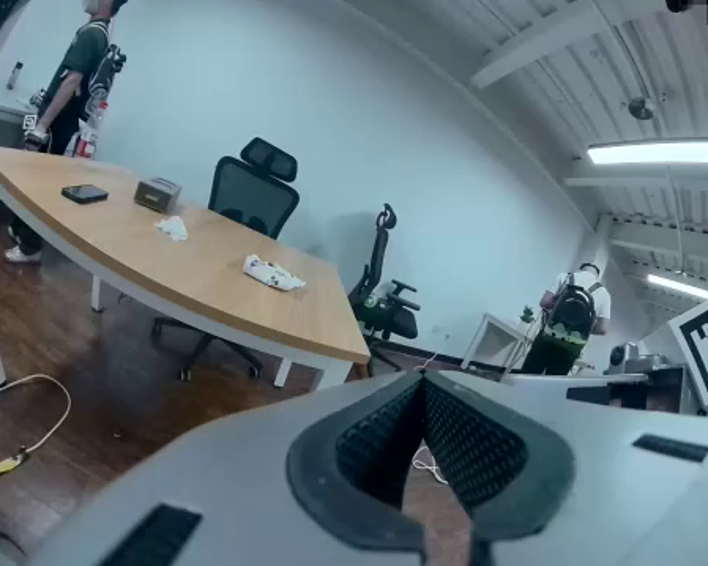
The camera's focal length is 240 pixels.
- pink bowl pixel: no pink bowl in view
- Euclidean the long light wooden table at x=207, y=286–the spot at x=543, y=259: 3.46 m
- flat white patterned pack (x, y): x=273, y=273
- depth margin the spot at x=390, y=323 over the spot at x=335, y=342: 1.13 m
